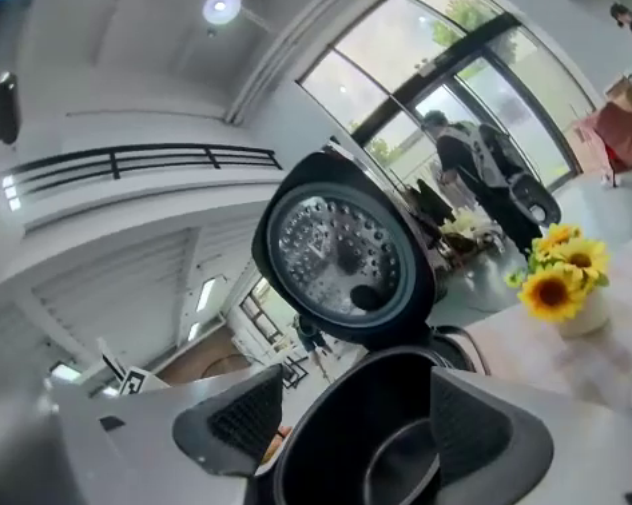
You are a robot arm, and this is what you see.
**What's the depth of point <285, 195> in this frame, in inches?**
About 10.4 in from the camera.

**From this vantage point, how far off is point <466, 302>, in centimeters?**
It's 159.0 cm away.

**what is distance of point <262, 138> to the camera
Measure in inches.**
Point <262, 138> sits about 148.9 in away.

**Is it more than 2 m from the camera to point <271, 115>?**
Yes

